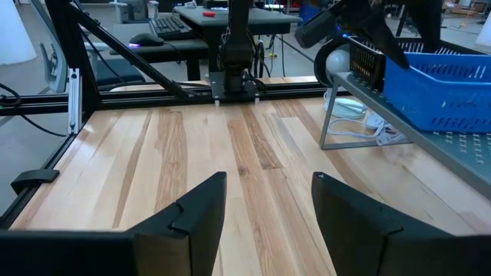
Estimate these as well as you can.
Relative to my gripper, is the black basket @ (x=367, y=57) on the left or the right?
(1) left
(2) right
Answer: (2)
which direction should the robot hand go, and how much, to face the blue basket @ (x=439, y=92) straight on
(1) 170 millimetres left, 15 millimetres up
(2) 170 millimetres right, 15 millimetres up
Answer: (2)
How far is it, along the gripper's heading, from the fingertips to the blue basket @ (x=439, y=92)?
(1) 198 millimetres
(2) 94 millimetres
(3) 136 millimetres
Answer: (3)
